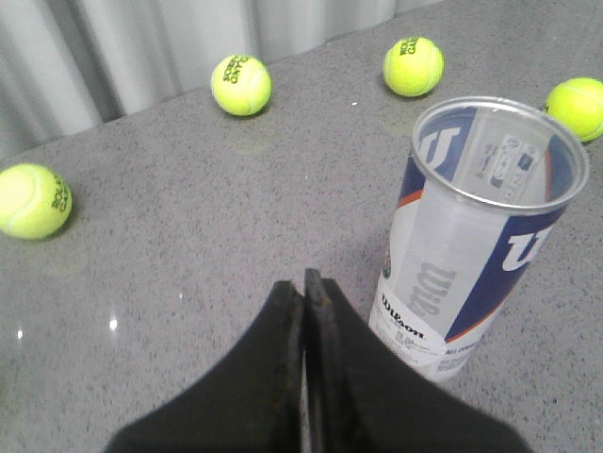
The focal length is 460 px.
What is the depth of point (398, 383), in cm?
7.0
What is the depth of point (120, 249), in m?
0.432
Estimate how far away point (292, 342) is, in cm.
8.8
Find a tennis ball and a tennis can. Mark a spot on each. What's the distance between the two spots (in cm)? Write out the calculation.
Tennis ball: pixel (34, 193), depth ≈ 40.0 cm
Tennis can: pixel (495, 172), depth ≈ 23.9 cm
Difference across the image ≈ 33.0 cm
Depth difference = 40.0 - 23.9 = 16.1 cm
Distance = sqrt(difference across the image^2 + depth difference^2) = sqrt(33.0^2 + 16.1^2) = 36.7 cm
